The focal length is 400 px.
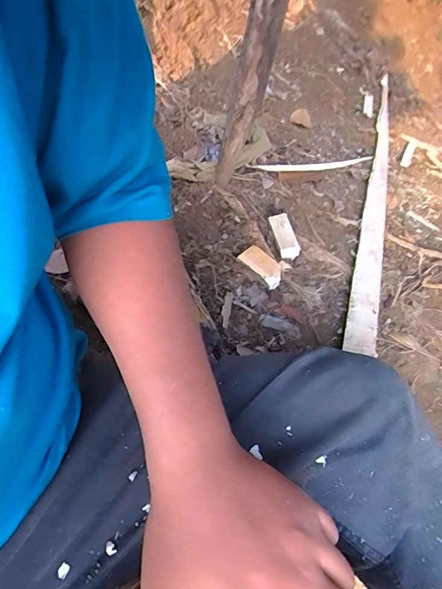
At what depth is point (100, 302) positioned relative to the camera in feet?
0.940

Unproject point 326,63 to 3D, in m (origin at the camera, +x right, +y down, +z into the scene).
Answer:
(0.477, -1.040, 1.801)

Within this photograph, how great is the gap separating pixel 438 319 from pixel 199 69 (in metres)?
0.991

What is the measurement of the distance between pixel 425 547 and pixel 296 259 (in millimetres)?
540

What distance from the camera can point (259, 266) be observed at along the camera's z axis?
733 millimetres

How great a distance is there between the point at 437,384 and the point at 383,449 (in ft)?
1.306

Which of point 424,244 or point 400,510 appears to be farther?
point 424,244

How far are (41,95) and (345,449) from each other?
354 mm

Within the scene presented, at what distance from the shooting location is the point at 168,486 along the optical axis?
23.1 cm

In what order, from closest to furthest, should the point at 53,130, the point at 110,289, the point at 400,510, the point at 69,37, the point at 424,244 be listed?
the point at 69,37 → the point at 53,130 → the point at 110,289 → the point at 400,510 → the point at 424,244

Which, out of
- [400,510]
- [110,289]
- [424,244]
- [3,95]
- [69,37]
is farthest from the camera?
[424,244]

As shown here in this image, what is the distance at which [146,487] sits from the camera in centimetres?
31.2

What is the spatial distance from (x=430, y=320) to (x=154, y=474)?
2.366 ft

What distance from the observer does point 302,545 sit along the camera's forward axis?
23.2cm

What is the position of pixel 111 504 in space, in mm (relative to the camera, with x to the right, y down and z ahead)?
(-82, 157, 298)

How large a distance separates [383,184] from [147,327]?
3.435 feet

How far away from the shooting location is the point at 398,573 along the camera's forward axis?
369 mm

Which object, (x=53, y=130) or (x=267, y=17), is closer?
(x=53, y=130)

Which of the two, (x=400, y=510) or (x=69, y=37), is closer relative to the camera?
(x=69, y=37)

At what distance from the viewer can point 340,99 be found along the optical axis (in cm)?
151.4

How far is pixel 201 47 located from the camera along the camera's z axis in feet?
4.279

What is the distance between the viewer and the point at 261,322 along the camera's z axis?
2.353 ft

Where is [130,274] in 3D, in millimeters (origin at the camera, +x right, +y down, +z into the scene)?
(-63, -14, 278)
